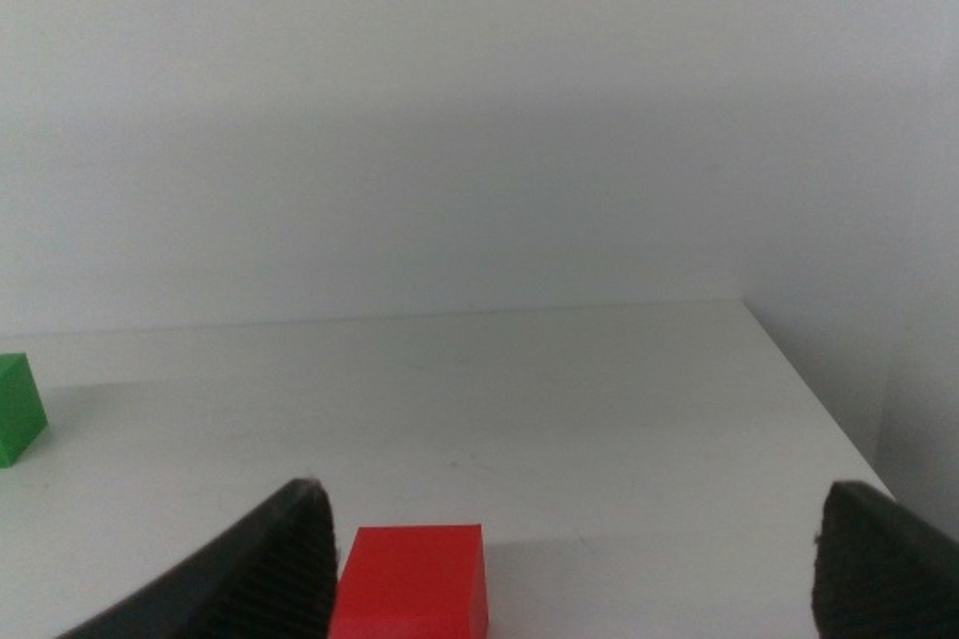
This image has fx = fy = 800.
Which way is the red cube from the hand, and how far along each of the hand's axes, in metres?
0.051m to the left, 0.123m down, 0.146m forward

